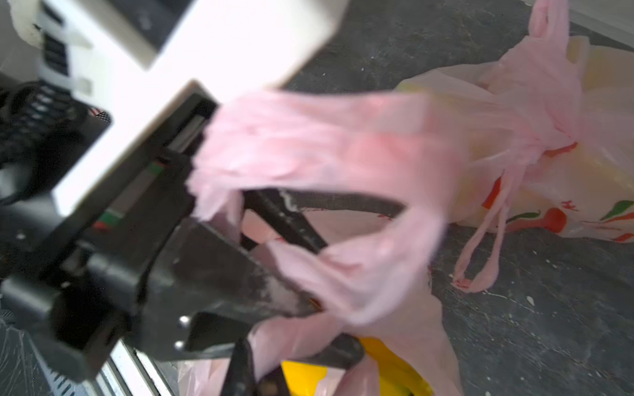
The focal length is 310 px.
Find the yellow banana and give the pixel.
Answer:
(399, 395)

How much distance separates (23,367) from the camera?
38.7 centimetres

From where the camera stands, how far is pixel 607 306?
15.51 inches

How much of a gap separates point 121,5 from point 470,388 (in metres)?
0.434

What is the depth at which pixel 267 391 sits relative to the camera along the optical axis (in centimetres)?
7.2

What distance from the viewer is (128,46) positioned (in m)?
0.053

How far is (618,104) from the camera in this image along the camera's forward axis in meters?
0.282

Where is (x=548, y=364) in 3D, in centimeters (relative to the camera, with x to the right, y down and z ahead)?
(22.8, 15.5, 38.1)

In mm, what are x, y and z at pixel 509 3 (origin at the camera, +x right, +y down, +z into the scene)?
(274, -268, 496)

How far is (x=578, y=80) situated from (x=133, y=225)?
1.104ft

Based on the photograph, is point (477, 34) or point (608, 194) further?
point (477, 34)

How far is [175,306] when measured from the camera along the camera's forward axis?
9.0 cm

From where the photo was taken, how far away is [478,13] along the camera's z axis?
49.4cm

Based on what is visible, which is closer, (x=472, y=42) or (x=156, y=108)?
(x=156, y=108)

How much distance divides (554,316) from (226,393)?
0.423 m

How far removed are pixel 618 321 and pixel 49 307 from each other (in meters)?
0.493

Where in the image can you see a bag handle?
(337, 163)

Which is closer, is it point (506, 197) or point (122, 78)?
point (122, 78)

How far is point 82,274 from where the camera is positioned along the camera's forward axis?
7.8 centimetres
